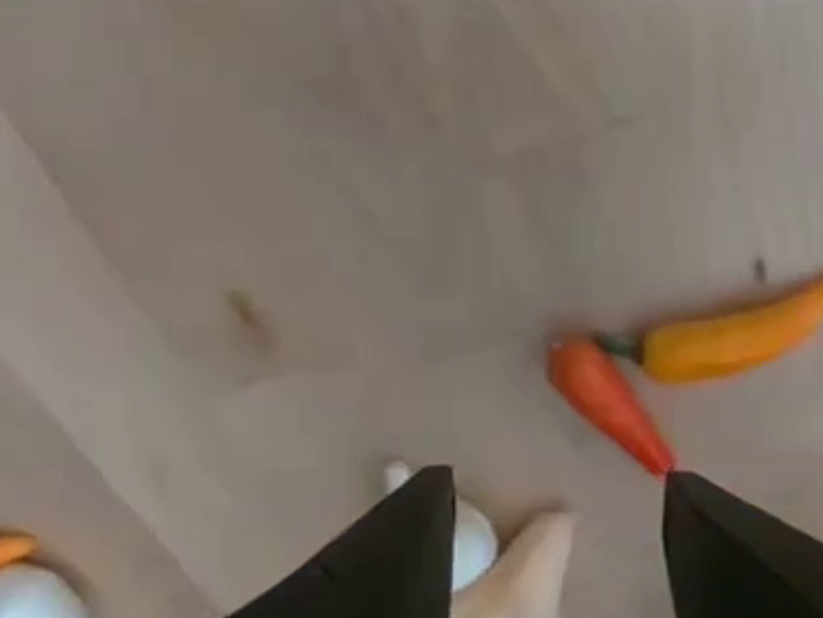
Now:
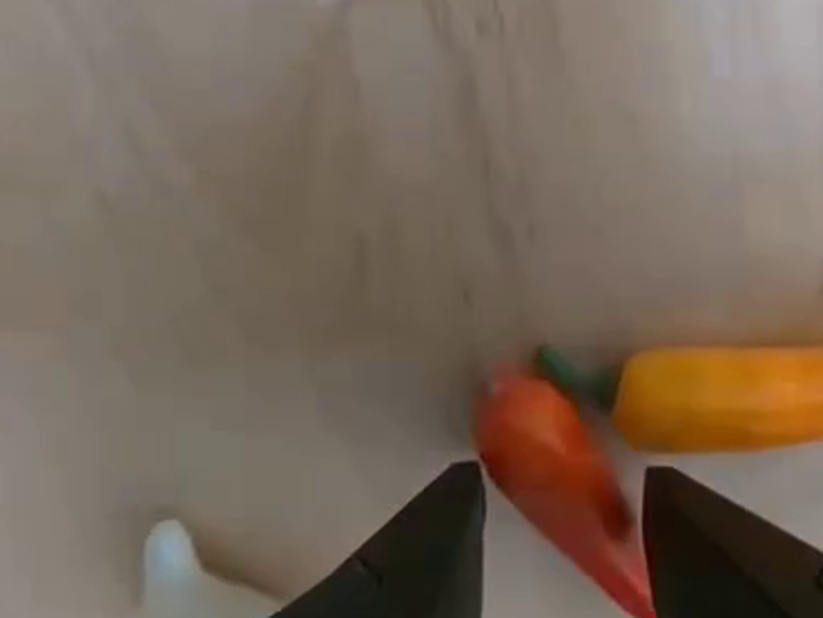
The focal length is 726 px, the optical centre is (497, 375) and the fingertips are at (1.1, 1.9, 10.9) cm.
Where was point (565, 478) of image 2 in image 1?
[612, 398]
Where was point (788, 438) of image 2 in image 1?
[743, 366]
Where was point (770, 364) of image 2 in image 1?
[728, 326]
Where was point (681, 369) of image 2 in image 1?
[677, 335]
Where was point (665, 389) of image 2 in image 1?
[670, 348]
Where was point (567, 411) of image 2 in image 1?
[616, 365]
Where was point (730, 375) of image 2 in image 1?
[706, 336]
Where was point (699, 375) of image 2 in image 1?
[688, 338]
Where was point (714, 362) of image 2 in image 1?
[696, 329]
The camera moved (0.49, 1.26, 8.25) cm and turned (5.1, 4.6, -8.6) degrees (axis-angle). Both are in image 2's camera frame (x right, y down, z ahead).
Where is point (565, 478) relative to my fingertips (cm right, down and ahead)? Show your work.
In image 1: (612, 398)
Lens distortion: small, but there's too little parallax to triangulate reliably
Depth ~ 10.3 cm
Right of the camera = (x - centre x) * depth / focal length = (565 - 497) * 10.3 / 726 = 1.0 cm
Down from the camera = (y - centre y) * depth / focal length = (478 - 375) * 10.3 / 726 = 1.5 cm
Offset = (right, down, depth) - fingertips = (1.0, 1.5, 10.3) - (1.1, 1.9, 10.9) = (-0.1, -0.4, -0.6) cm
Between the fingers? yes
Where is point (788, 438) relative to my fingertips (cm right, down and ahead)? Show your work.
In image 1: (743, 366)
Lens distortion: small
With the camera's turn undone = (743, 366) rotated by (-5.1, -4.6, 8.6) degrees = (675, 462)
Shift in x = 675 - 788 = -113 px
Pixels from centre = 675 - 497 = 178 px
Depth = (focal length * move right - pixels from centre * move ahead) / shift = (726 * 0.49 - 178 * 8.25) / (-113) = (355.74 - 1468.5) / (-113) = -1112.76 / (-113) = 9.8 cm
Right of the camera = (x - centre x) * depth / focal length = (788 - 497) * 9.8 / 726 = 3.9 cm
Down from the camera = (y - centre y) * depth / focal length = (438 - 375) * 9.8 / 726 = 0.9 cm
Offset = (right, down, depth) - fingertips = (3.9, 0.9, 9.8) - (1.1, 1.9, 10.9) = (2.8, -1.0, -1.1) cm
Between the fingers? maybe
